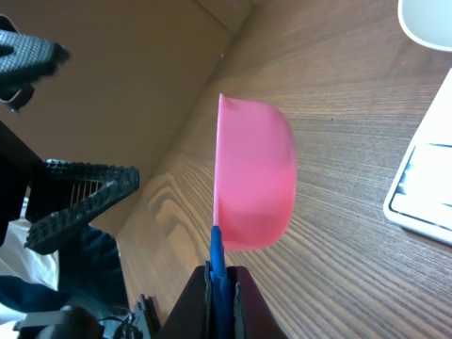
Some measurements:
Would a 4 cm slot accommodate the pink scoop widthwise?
yes
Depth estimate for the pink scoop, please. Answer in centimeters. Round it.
11 cm
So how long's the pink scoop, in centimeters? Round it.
6 cm
